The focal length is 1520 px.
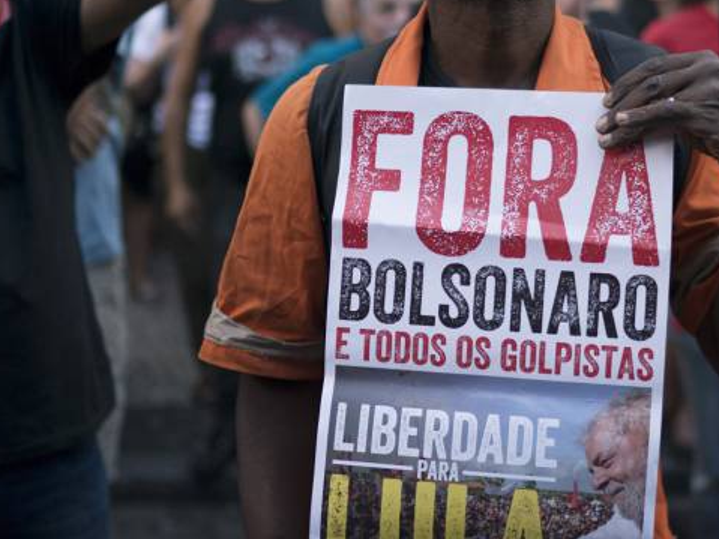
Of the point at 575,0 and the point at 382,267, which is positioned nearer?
the point at 382,267

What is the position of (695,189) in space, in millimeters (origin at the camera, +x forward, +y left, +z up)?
(2157, -483, 114)

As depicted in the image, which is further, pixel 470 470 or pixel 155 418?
pixel 155 418

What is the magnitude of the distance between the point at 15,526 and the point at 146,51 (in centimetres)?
492

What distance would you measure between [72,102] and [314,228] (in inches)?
52.7

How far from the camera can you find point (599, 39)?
7.40ft

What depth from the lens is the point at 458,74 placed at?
7.36ft

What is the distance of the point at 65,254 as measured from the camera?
324 cm

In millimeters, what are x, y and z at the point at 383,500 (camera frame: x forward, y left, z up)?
(2080, -33, -315)

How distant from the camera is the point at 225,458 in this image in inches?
253

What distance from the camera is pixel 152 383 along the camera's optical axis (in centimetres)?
797

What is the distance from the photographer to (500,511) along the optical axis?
2054 mm

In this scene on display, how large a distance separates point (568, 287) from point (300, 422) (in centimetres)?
49

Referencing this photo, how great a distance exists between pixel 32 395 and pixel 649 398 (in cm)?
152

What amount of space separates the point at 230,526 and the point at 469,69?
13.8 ft

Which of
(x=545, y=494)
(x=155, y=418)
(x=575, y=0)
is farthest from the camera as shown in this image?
(x=155, y=418)

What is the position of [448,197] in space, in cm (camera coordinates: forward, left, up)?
(209, -12, 10)

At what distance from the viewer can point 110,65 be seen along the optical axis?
134 inches

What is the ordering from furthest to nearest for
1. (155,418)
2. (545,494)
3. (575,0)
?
(155,418) → (575,0) → (545,494)

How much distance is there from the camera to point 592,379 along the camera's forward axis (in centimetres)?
204

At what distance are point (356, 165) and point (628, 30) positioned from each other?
331 centimetres

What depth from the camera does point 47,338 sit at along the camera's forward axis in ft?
10.3

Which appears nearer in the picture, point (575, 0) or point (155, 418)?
point (575, 0)
